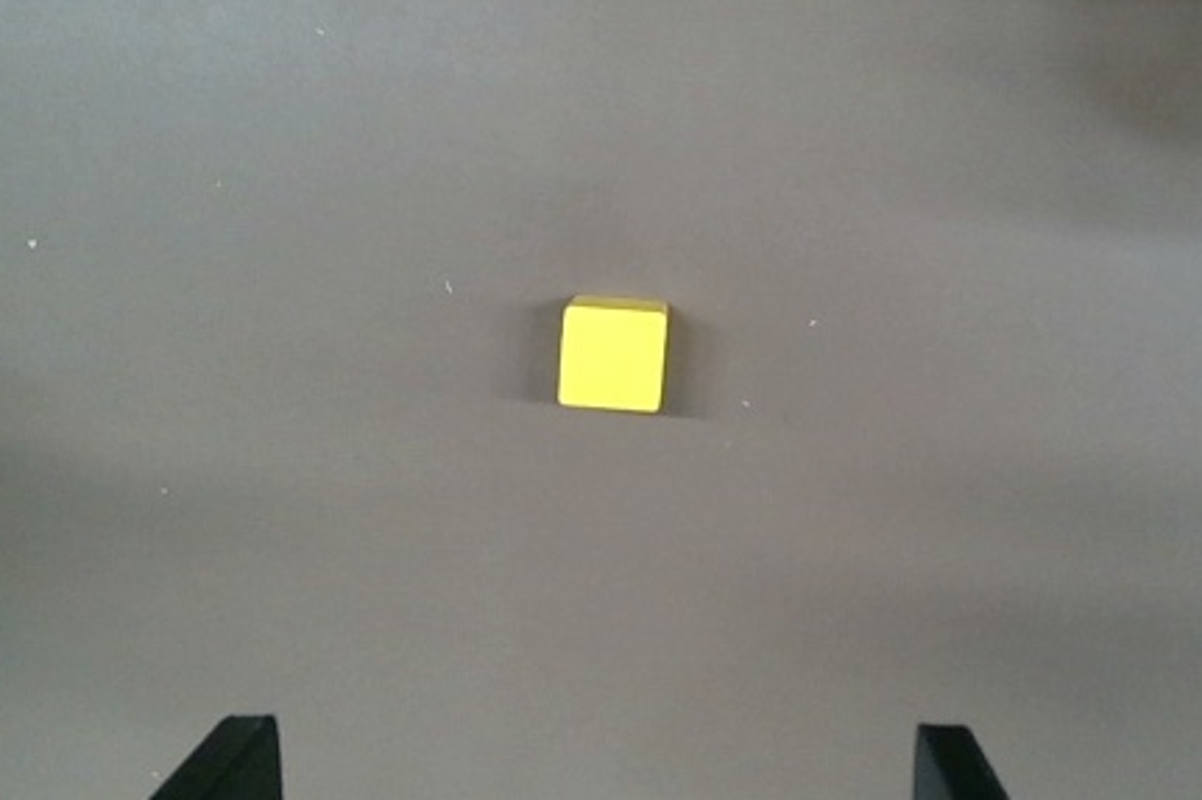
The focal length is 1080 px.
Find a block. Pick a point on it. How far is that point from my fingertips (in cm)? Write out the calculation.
Where the fingertips would meet: pixel (608, 751), depth ≈ 16.4 cm
Block: pixel (614, 360), depth ≈ 52.4 cm
Ahead = object depth - fingertip depth = 52.4 - 16.4 = 36.0 cm
Right of the fingertips ≈ -2.0 cm
Down from the fingertips ≈ -5.8 cm
Total distance = sqrt(ahead^2 + right^2 + down^2) = sqrt(36.0^2 + (-2.0)^2 + (-5.8)^2) = 36.5 cm
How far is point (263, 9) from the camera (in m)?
0.55
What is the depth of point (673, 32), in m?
0.55
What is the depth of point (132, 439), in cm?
58.2
